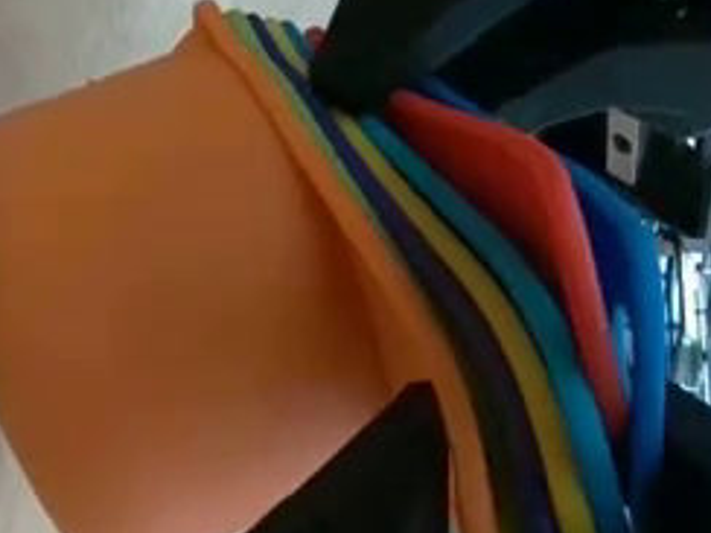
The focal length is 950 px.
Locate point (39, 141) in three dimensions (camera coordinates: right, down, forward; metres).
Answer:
(-0.041, -0.017, 0.128)

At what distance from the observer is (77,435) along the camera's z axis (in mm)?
128

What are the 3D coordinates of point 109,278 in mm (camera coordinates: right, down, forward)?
(-31, 1, 122)

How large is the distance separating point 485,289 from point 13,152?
67 millimetres

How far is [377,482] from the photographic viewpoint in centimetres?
7.7

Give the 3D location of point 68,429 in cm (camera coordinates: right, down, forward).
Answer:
(-3.7, 2.2, 12.8)

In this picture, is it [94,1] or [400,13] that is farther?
[94,1]

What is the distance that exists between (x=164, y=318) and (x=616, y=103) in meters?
0.10

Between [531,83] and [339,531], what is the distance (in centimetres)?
11.2

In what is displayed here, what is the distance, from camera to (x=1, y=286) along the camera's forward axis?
0.12 metres

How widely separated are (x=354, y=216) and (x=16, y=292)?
0.05 meters

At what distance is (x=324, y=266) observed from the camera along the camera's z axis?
121 millimetres

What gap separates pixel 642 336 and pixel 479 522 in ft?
0.08

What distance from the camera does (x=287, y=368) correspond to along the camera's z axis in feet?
0.41

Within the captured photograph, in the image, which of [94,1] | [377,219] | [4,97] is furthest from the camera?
[94,1]

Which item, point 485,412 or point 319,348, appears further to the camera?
point 319,348

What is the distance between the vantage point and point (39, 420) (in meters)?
0.13

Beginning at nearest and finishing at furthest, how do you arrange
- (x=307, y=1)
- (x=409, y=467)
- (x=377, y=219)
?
(x=409, y=467) < (x=377, y=219) < (x=307, y=1)

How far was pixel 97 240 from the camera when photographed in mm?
123

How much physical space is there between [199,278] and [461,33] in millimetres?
49

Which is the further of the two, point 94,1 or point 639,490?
point 94,1

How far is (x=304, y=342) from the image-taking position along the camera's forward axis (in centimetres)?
12.3

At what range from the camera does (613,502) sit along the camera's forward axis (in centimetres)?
9.0
